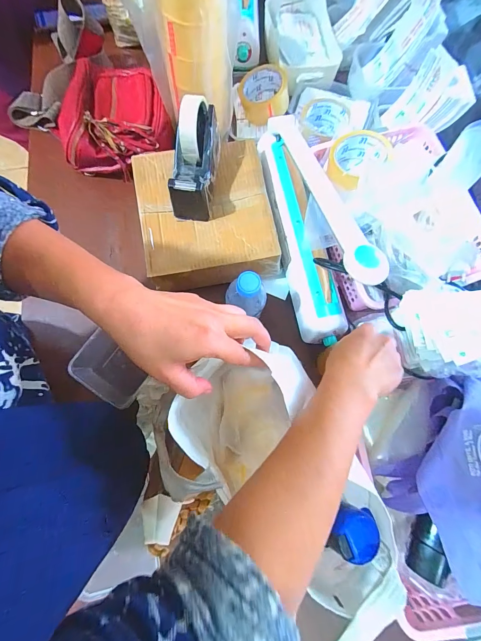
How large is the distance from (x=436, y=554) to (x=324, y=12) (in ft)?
3.409

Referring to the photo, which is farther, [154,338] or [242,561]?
[154,338]

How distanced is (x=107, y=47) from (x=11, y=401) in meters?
0.813

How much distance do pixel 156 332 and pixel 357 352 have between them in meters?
0.201

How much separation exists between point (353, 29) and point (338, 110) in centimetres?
23.7

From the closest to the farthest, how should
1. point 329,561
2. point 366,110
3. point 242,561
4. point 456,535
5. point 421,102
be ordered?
point 242,561, point 329,561, point 456,535, point 421,102, point 366,110

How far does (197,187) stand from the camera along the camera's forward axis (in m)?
0.422

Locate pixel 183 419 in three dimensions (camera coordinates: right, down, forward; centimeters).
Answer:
(-5.9, 10.3, 30.0)

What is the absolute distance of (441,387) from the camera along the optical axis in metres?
0.390

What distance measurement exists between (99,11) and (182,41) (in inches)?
17.38

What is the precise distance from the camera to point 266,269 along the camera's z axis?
49.6 centimetres

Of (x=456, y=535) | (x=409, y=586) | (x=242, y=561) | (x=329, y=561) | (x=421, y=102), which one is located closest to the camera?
(x=242, y=561)

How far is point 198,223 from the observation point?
1.609 ft

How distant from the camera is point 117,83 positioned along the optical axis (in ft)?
1.812

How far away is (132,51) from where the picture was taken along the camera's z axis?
0.659 metres

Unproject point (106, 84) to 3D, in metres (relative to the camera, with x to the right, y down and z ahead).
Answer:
(-0.256, -0.449, 0.548)

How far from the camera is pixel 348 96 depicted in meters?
0.609

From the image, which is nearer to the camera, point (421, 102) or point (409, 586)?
point (409, 586)

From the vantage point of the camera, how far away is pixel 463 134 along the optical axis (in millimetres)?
420

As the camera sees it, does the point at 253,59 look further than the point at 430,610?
Yes

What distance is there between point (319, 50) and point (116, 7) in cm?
43.4

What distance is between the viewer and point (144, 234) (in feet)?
1.569

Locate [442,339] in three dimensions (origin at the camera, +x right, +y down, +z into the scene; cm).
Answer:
(25.0, 2.3, 35.8)
